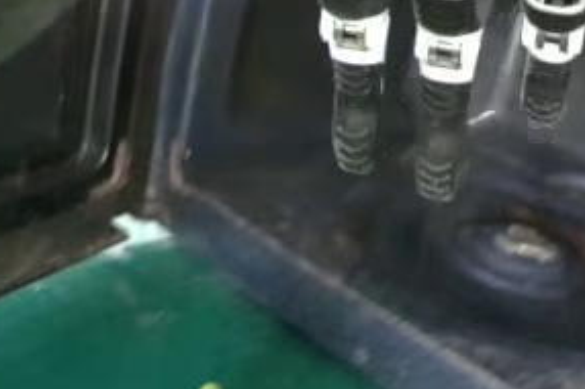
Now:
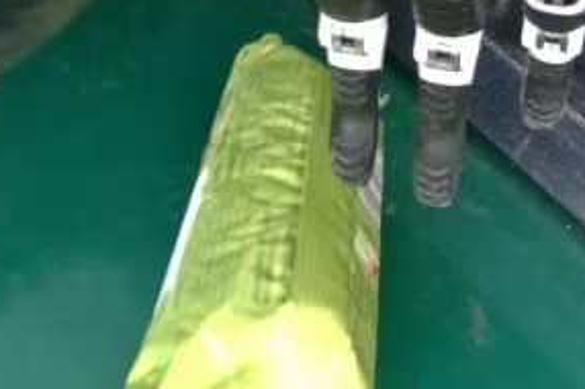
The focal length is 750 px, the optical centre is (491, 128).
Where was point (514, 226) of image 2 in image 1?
out of view
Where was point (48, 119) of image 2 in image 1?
out of view
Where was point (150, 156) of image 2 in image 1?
out of view
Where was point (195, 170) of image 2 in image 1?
out of view
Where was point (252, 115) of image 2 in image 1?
out of view
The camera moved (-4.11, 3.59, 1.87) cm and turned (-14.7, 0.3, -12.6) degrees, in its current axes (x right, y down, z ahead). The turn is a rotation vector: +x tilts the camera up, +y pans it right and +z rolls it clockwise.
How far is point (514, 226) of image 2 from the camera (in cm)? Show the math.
In image 1: out of view, so can't triangulate
Depth by eye ≈ 29.0 cm
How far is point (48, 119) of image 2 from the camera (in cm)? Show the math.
In image 1: out of view, so can't triangulate
Depth by eye ≈ 21.0 cm
